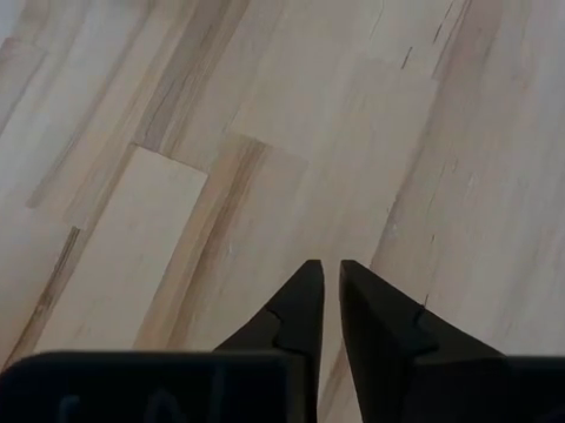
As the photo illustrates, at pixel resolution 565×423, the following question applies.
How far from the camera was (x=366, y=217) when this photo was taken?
190 millimetres

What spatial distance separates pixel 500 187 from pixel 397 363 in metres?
0.162

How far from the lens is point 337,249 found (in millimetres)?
188

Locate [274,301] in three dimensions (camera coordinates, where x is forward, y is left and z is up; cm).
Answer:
(7.7, 0.1, -1.8)

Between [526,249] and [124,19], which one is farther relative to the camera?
[124,19]

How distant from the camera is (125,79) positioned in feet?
0.688

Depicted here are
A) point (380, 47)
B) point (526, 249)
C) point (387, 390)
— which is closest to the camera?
point (387, 390)

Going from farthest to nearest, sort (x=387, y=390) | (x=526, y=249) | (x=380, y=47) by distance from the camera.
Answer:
(x=380, y=47)
(x=526, y=249)
(x=387, y=390)

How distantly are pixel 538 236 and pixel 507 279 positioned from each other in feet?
0.088

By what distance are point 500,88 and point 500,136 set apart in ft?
0.089

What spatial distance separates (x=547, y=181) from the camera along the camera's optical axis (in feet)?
0.618

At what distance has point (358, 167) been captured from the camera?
195 mm

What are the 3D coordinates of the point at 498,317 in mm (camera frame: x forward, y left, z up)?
(179, -105, -52)

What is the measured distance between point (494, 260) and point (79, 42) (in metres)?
0.249

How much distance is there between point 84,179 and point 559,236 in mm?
244

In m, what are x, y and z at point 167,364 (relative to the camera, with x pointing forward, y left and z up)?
(0.035, 0.011, -0.014)

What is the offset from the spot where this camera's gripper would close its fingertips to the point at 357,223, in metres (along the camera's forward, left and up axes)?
(0.081, -0.023, 0.014)

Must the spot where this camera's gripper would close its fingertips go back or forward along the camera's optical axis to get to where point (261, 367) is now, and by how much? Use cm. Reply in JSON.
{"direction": "back", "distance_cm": 7.4}

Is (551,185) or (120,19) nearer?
(551,185)

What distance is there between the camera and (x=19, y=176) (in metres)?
0.204

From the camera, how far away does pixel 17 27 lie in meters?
0.218

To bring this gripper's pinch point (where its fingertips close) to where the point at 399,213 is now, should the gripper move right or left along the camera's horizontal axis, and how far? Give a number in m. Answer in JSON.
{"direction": "right", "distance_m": 0.045}

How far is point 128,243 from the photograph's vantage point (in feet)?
0.638

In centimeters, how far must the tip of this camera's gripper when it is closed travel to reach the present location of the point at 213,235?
9.7

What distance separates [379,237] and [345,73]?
0.294ft

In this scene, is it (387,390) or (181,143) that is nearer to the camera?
(387,390)

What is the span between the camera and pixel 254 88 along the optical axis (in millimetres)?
205
